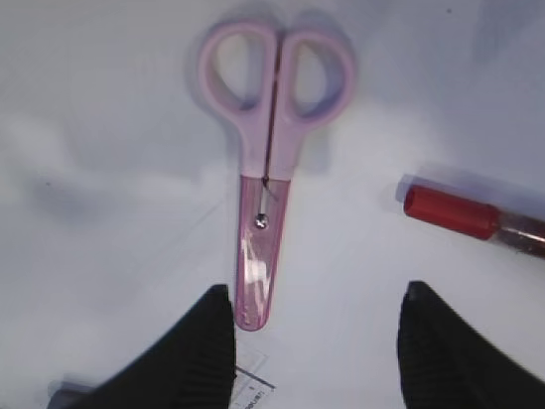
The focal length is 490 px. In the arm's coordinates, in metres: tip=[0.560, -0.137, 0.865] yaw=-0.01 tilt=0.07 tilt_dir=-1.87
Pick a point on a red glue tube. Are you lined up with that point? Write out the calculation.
Red glue tube: at (516, 231)
Where the gripper would land: (314, 172)
Error right in the image ≈ 0.076 m
Error up in the image ≈ -0.019 m
Image right, in the arm's axes = (cos(yaw), sin(yaw)) = (cos(-0.01), sin(-0.01)) = (1.000, -0.010)
Image up, in the arm's axes = (-sin(yaw), cos(yaw)) = (0.010, 1.000)
Move = error right × image right + error up × image up = 0.076 × (1.000, -0.010) + (-0.019) × (0.010, 1.000) = (0.076, -0.020) m
Target = tip + move = (0.560, -0.137) + (0.076, -0.020) = (0.636, -0.157) m
Distance to move = √(0.076² + (-0.020)²) = 0.079 m
Lined up (within 0.02 m)? 0.079 ≥ 0.02, so no
